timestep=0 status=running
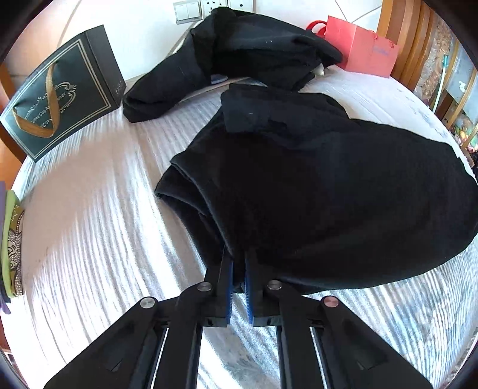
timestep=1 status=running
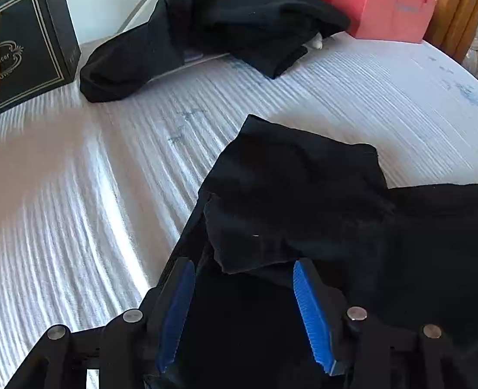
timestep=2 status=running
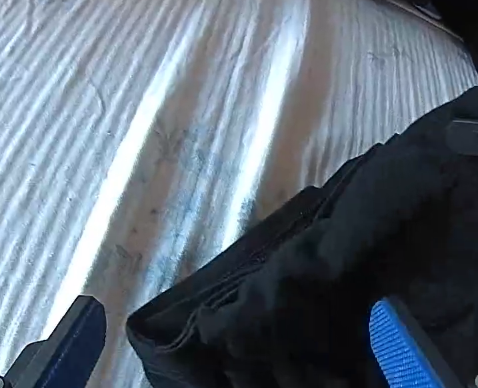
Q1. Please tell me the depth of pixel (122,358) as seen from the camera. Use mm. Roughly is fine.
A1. 168

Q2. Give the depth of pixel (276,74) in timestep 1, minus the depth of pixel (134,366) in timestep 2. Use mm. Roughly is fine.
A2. 146

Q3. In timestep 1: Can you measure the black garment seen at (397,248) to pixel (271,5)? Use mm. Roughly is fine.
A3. 298

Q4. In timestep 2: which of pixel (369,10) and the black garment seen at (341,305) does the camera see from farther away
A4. pixel (369,10)

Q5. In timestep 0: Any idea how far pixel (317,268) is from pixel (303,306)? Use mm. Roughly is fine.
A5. 69

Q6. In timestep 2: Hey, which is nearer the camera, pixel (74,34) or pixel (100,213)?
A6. pixel (100,213)

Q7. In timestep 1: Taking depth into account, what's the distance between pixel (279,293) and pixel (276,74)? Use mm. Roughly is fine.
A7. 263

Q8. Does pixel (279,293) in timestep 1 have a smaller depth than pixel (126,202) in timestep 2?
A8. Yes.

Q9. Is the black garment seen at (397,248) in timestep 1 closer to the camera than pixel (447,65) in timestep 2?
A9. Yes.

